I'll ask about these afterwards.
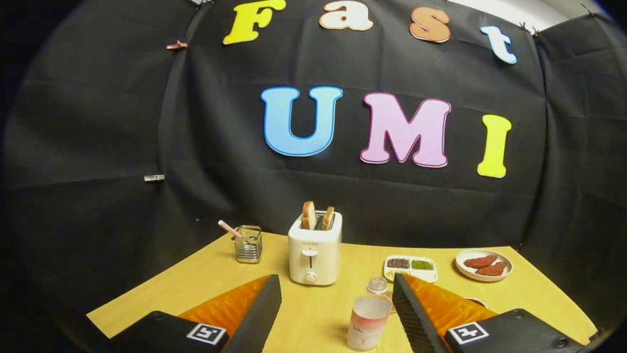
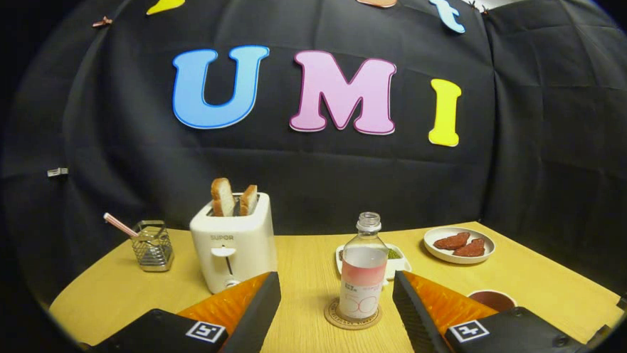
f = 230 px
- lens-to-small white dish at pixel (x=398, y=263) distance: 43.3cm.
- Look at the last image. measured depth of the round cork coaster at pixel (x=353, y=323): 27.5cm.
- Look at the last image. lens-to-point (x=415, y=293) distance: 10.1cm.
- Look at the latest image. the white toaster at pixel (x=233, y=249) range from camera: 29.8cm.
